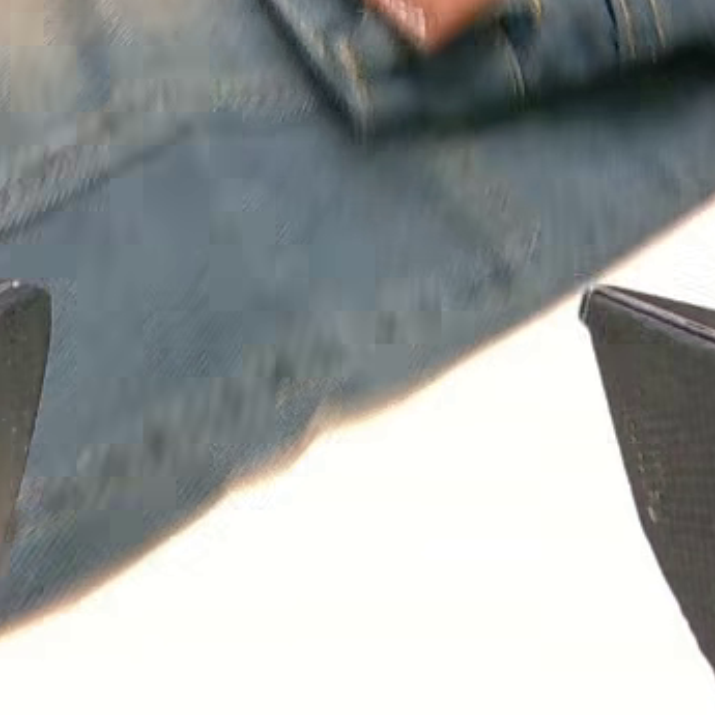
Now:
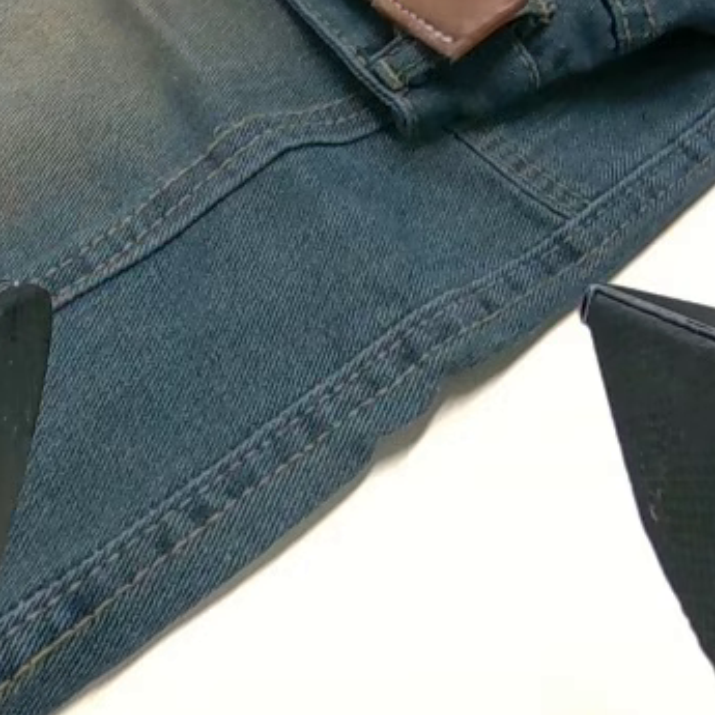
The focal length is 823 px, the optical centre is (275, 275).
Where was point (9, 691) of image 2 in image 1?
out of view
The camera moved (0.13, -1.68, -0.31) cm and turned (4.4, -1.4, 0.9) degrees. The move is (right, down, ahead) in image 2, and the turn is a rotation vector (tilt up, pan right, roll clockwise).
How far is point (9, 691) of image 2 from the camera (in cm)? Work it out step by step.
Match in image 1: out of view, so can't triangulate
Depth by eye ≈ 17.2 cm
